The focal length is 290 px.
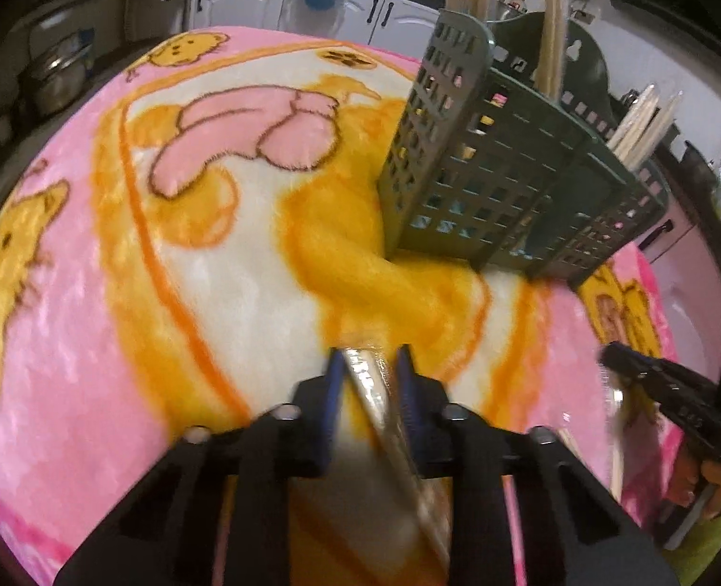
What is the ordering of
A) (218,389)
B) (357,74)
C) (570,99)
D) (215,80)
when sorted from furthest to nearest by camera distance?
1. (357,74)
2. (215,80)
3. (570,99)
4. (218,389)

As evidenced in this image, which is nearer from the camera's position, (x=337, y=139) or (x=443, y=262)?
(x=443, y=262)

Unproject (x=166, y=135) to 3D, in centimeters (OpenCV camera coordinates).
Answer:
(-14.6, -11.7, 16.0)

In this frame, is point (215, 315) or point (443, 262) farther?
point (443, 262)

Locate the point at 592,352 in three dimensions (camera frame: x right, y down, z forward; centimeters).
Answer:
(17.7, 4.7, 16.8)

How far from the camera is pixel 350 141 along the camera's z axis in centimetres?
20.1

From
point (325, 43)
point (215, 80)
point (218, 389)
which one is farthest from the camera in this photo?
point (325, 43)

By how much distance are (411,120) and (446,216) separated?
0.055 m

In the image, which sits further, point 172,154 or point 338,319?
point 172,154

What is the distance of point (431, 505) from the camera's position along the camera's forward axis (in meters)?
0.097

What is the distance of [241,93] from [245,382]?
0.251 meters

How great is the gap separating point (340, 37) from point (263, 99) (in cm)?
115.5

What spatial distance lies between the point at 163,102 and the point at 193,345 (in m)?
0.238

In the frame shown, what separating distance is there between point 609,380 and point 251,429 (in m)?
0.243

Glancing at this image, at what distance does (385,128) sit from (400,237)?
0.143 metres

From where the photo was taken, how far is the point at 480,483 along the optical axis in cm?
5.2

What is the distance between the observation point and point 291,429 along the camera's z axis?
7.6 cm

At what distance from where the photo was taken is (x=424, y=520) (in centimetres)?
9.3

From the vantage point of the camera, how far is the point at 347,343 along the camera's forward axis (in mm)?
125

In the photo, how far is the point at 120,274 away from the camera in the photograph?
0.354 feet

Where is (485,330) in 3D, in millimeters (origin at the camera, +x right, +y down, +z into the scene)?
(68, 21, 148)

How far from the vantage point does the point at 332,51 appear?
331 millimetres

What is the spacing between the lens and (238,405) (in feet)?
0.330
